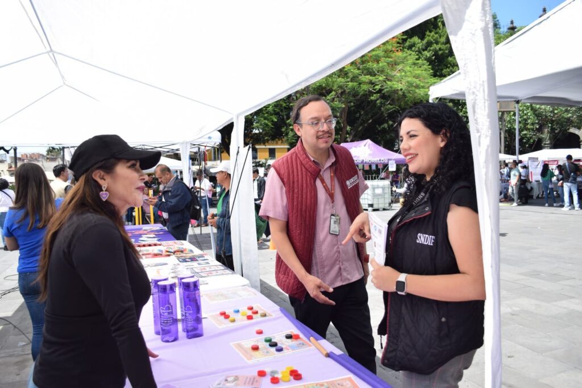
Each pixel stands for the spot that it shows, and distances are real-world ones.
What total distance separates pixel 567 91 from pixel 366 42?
3321 mm

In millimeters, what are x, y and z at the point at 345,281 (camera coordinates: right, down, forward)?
(300, 483, 2295)

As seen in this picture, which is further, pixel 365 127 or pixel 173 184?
pixel 365 127

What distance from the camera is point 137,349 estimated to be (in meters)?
1.13

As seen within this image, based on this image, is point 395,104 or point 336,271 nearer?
point 336,271

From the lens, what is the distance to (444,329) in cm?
141

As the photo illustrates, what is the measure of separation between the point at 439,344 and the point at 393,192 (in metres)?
18.3

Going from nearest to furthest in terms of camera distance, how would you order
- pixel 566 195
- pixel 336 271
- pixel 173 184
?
pixel 336 271
pixel 173 184
pixel 566 195

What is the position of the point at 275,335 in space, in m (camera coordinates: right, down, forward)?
(-0.08, 0.70, 2.05)

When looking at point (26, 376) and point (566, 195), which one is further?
point (566, 195)

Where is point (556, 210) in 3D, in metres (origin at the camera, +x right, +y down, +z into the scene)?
(8.91, 0.56, 13.91)

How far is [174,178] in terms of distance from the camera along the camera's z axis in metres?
6.06

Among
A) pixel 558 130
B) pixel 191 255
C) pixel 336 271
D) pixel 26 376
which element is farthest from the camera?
pixel 558 130

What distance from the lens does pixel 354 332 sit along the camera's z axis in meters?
2.36

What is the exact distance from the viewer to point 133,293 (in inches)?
52.6

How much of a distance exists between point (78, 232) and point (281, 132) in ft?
69.1

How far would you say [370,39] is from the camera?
2150 mm

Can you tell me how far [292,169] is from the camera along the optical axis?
2.35m

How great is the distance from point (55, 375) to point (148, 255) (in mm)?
3081

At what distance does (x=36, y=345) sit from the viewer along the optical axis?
10.4 feet

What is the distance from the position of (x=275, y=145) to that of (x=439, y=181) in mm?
49783

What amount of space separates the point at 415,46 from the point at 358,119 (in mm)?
6334

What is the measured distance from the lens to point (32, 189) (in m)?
3.14
